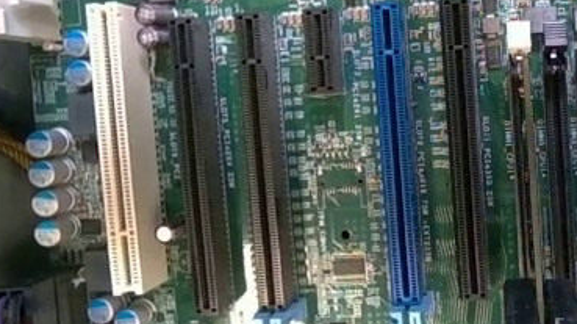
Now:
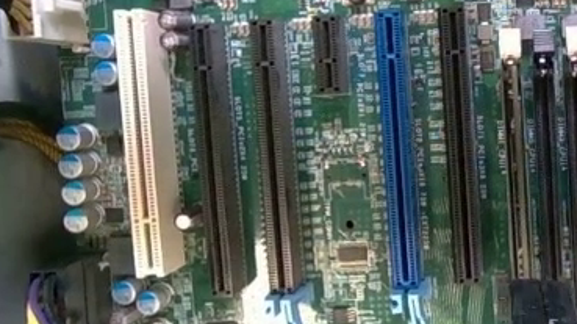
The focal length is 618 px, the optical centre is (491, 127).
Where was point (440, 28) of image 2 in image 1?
[441, 22]
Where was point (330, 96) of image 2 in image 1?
[323, 95]
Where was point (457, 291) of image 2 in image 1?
[462, 307]
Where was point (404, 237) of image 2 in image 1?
[404, 248]
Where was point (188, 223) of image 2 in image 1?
[169, 234]
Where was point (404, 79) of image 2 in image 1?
[403, 77]
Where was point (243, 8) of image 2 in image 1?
[228, 1]
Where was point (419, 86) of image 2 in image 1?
[420, 85]
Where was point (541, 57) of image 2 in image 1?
[553, 52]
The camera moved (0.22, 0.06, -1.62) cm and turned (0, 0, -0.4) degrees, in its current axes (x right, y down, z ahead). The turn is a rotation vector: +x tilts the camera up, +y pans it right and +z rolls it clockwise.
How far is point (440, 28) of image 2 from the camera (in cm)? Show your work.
Match in image 1: (441, 22)
Lens distortion: small
Corrected for the turn = (441, 22) rotated by (0, 0, 0.4) degrees = (442, 22)
Disparity in y = 22 - 28 = -6 px, too small to triangulate
Depth ≈ 20.4 cm
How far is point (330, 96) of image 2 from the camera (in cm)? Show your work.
Match in image 1: (323, 95)
Lens distortion: small
Corrected for the turn = (323, 95) rotated by (0, 0, 0.4) degrees = (323, 94)
Disparity in x = 323 - 330 = -7 px, too small to triangulate
Depth ≈ 20.8 cm
